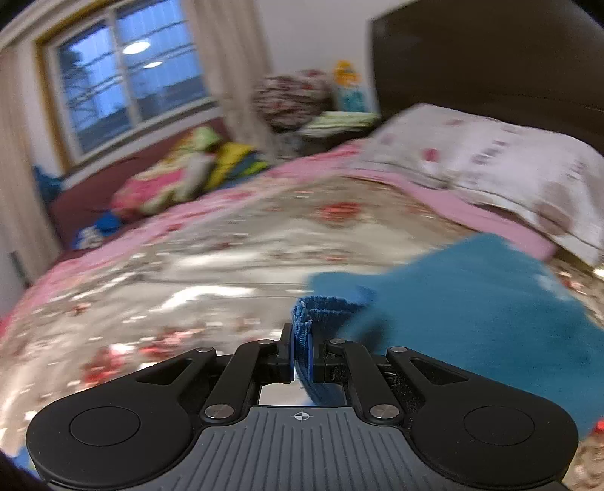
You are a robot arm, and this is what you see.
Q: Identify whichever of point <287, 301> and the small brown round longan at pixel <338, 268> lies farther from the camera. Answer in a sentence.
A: The camera can't see the small brown round longan from here.
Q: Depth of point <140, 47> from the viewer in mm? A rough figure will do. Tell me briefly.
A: The z-distance from the camera to point <140, 47> is 1539 mm.
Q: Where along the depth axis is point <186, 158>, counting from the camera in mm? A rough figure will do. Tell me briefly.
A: Along the camera's viewing axis, point <186, 158> is 1516 mm out.
